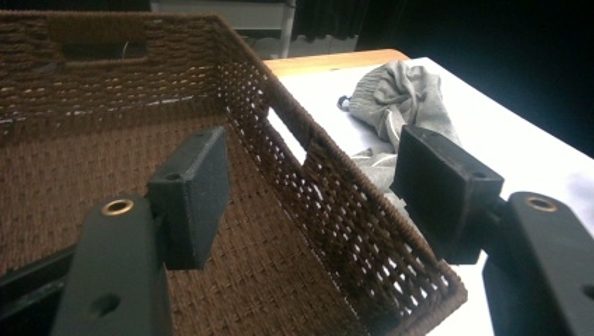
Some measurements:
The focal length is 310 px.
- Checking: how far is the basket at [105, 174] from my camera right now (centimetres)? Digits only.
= 30.7
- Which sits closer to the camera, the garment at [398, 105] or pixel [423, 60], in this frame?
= garment at [398, 105]
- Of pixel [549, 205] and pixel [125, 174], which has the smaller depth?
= pixel [549, 205]
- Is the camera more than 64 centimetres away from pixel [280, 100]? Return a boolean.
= false
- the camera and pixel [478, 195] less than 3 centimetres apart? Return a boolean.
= false
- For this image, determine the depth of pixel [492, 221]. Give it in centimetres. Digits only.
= 7.5
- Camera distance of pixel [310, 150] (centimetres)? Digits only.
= 25.0
